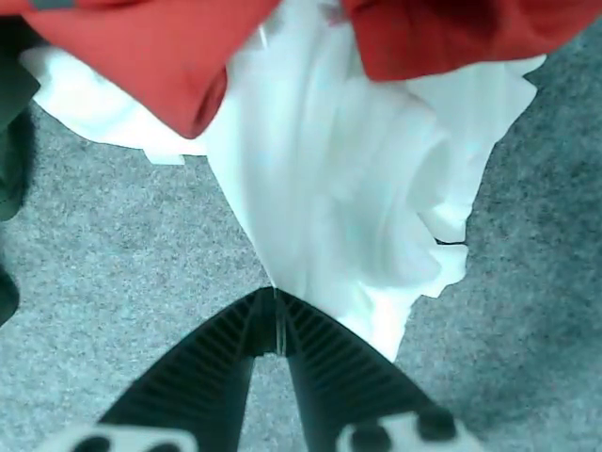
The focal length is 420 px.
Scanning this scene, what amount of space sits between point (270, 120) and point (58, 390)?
21.3 cm

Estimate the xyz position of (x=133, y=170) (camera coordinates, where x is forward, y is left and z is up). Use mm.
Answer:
(186, 73, 25)

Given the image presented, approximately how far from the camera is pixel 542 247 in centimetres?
20.2

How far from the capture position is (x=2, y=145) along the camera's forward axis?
162mm

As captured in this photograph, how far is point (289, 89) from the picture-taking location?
0.305 feet

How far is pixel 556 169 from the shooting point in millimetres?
188

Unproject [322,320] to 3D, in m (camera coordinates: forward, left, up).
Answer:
(0.111, -0.006, -0.024)

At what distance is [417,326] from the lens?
0.217 meters

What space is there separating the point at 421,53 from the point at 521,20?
0.018 meters

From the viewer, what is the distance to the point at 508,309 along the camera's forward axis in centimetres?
21.4

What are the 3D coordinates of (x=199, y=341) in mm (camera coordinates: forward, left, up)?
(104, 25, -28)

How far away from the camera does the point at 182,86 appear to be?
0.244 ft

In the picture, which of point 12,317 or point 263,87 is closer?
point 263,87

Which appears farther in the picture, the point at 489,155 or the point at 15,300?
the point at 15,300

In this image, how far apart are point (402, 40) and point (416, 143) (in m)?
0.020

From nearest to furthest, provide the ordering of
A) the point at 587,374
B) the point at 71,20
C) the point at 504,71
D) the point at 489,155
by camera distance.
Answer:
the point at 71,20
the point at 504,71
the point at 489,155
the point at 587,374

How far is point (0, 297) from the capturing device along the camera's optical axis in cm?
19.8

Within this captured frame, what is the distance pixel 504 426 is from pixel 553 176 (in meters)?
0.143

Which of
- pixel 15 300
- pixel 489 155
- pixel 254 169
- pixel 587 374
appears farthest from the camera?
pixel 587 374

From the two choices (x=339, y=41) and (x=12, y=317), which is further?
(x=12, y=317)

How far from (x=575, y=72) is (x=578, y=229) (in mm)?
71

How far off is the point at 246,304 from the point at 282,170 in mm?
43

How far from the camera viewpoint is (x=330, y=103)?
93 mm
